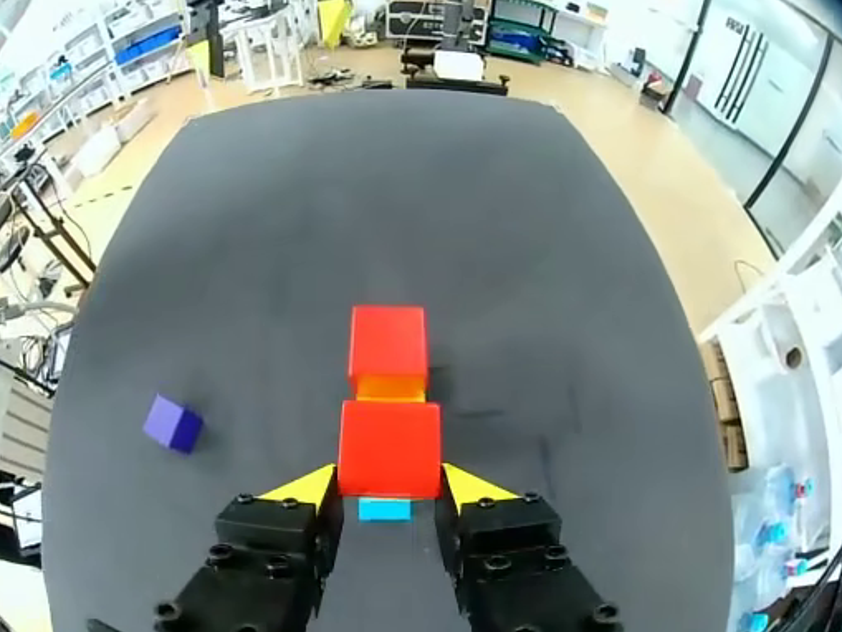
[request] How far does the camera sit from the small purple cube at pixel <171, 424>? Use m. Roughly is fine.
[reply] 0.20 m.
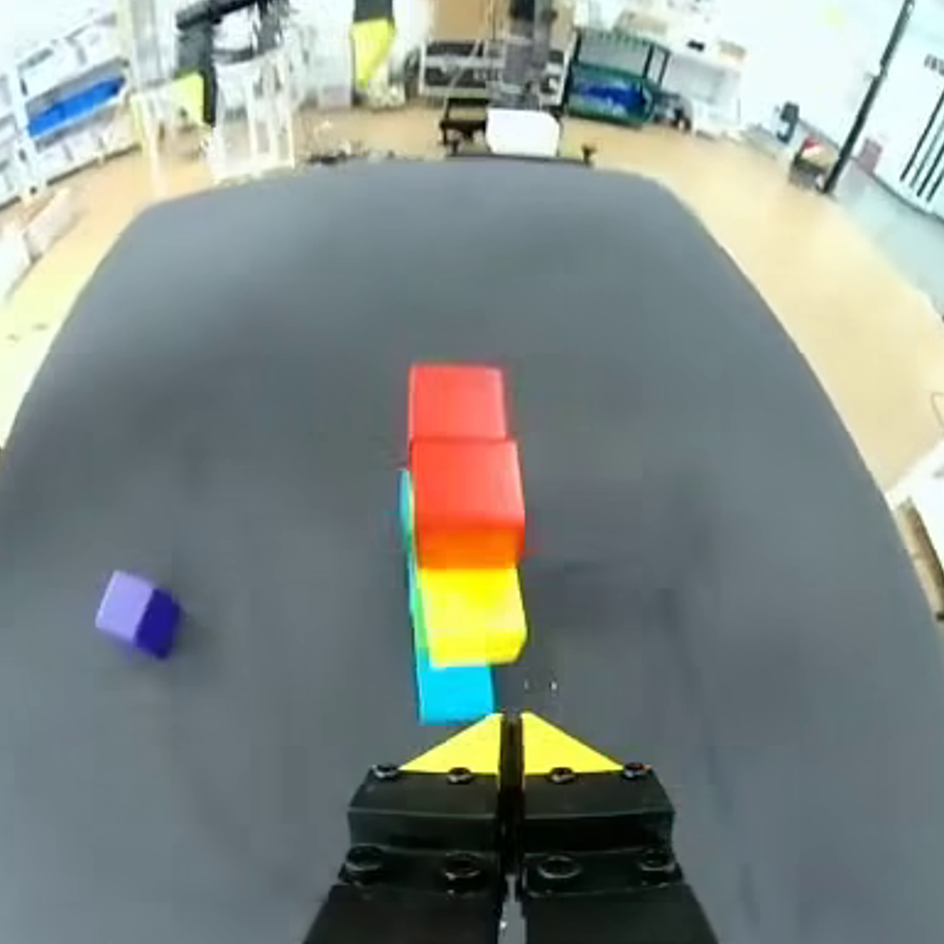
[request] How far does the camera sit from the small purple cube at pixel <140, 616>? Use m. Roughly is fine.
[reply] 0.18 m.
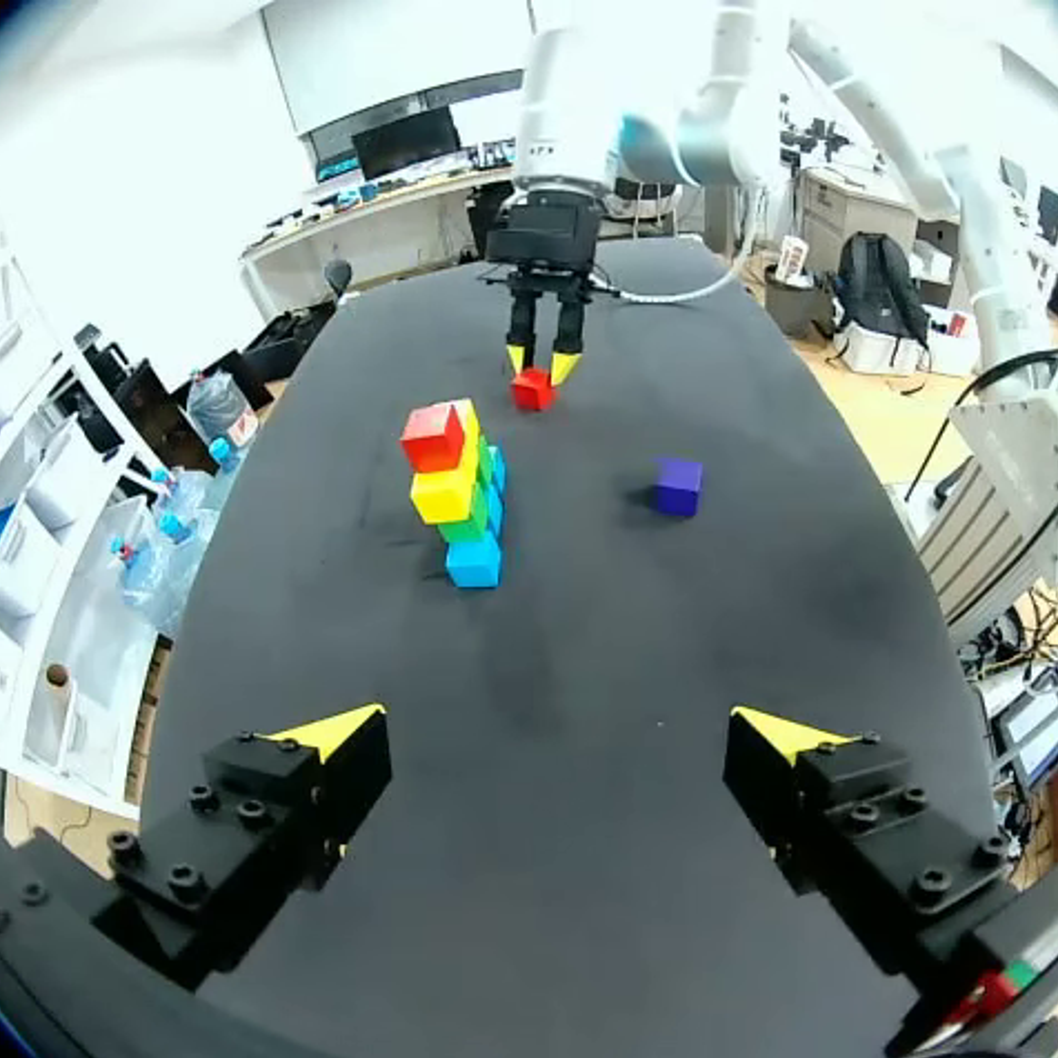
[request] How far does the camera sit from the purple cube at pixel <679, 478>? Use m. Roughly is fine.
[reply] 0.33 m.
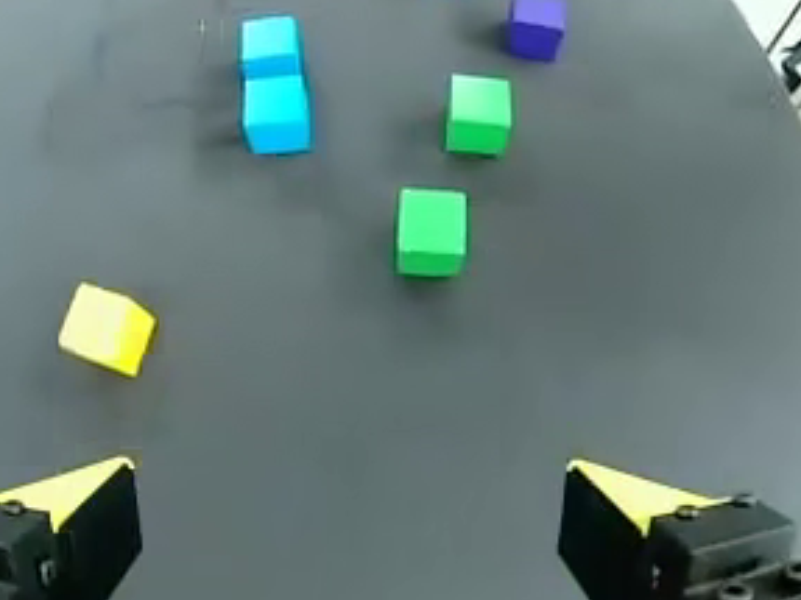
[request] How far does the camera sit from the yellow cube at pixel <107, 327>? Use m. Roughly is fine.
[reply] 0.25 m.
